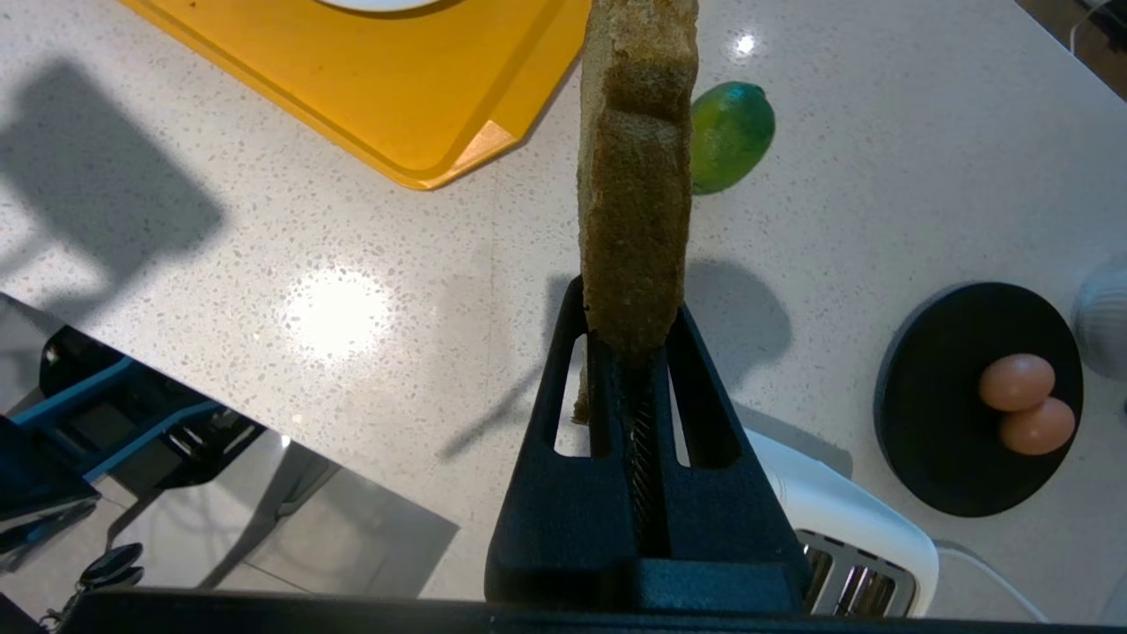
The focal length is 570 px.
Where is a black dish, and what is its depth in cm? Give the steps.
Position in the image: (933, 397)
Edge pixels: (936, 509), (1022, 288)
Apparent size = √((1022 - 936)² + (509 - 288)²) = 237 px
True size ≈ 20.3 cm
Distance = focal length · true size / apparent size = 570 · 20.3 / 237 = 48.8 cm
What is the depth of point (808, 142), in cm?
45.4
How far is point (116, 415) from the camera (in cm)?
87.5
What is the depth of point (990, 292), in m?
0.480
